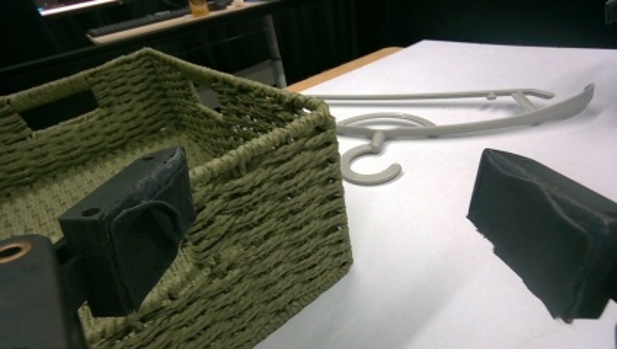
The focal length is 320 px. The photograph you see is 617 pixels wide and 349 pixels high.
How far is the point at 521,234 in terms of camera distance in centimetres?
7.5

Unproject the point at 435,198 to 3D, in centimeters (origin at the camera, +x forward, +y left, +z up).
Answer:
(26.6, -10.7, -2.0)

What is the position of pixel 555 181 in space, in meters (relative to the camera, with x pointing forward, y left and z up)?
(0.072, -0.056, -0.001)

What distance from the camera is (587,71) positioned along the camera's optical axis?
434 mm

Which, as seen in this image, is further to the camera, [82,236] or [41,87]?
[41,87]

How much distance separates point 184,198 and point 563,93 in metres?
0.477

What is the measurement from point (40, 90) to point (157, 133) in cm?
13.8

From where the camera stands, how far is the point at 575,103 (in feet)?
1.133

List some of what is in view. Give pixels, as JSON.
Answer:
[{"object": "hanger", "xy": [450, 130]}]

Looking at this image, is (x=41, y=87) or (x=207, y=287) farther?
(x=41, y=87)

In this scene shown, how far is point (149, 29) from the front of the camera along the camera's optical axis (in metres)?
1.178

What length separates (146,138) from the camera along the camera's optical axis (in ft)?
1.489

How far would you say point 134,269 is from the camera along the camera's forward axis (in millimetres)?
69

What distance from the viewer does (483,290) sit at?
19.2 centimetres

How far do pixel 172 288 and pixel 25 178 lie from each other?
1.256 ft

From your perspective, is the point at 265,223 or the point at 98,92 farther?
the point at 98,92

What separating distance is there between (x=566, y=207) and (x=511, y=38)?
0.859 m

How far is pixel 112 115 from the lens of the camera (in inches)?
16.63
